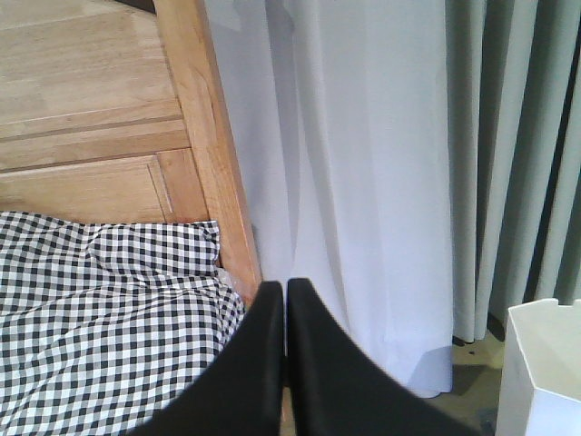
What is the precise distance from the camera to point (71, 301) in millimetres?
724

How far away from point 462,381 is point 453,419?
4.154 feet

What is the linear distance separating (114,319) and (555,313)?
0.69m

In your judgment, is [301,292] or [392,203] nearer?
[301,292]

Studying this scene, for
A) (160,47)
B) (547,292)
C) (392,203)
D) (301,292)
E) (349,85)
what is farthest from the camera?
(547,292)

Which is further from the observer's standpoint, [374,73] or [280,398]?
[374,73]

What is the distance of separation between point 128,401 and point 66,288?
9.49 inches

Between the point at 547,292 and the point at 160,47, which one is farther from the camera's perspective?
the point at 547,292

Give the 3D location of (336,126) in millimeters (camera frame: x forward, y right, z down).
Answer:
(811, 102, -130)

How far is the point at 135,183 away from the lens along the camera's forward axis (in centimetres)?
81.8

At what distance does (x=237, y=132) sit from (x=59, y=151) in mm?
317

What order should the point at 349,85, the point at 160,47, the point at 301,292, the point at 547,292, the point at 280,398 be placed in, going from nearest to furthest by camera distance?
the point at 280,398 < the point at 301,292 < the point at 160,47 < the point at 349,85 < the point at 547,292

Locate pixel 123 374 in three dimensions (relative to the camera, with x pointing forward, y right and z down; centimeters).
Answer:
(64.2, -22.1, 24.8)

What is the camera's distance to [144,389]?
0.62m

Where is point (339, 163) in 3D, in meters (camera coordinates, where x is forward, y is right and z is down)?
(0.836, 0.110, -0.065)

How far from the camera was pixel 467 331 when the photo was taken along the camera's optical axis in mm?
1202

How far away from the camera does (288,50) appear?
2.712 feet

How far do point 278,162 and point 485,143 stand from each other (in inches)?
17.59

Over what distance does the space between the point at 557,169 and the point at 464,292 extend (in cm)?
36.4

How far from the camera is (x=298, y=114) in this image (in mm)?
862

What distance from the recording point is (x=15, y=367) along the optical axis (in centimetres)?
65.9

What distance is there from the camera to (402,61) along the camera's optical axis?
797 millimetres

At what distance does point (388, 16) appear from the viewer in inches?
30.41
